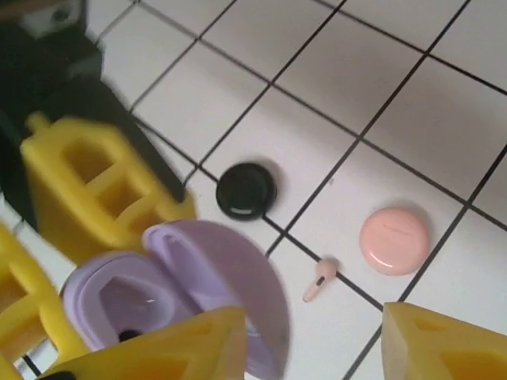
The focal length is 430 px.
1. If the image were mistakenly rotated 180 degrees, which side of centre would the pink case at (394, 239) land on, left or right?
left
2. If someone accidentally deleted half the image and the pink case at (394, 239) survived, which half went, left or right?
left
